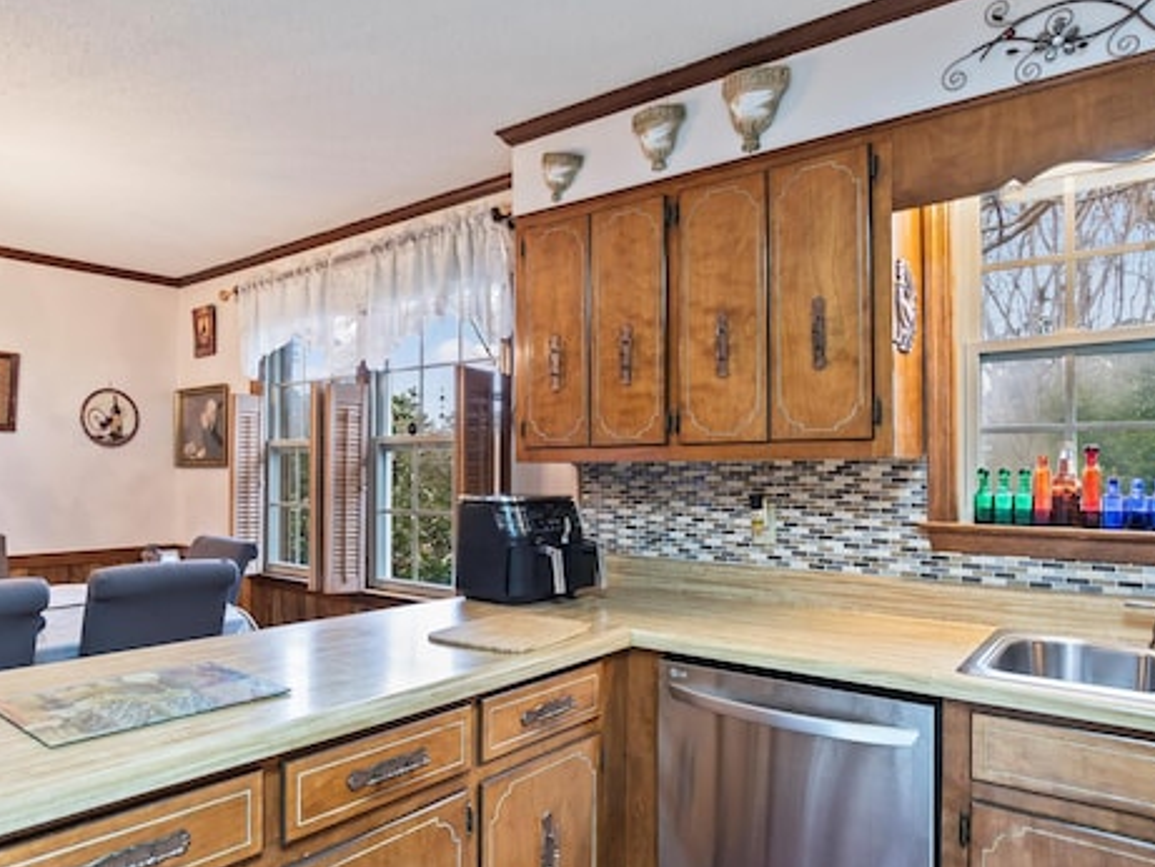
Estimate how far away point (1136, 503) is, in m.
1.940
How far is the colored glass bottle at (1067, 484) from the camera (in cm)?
203.7
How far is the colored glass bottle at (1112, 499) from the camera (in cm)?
196.8
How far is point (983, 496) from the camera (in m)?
2.141
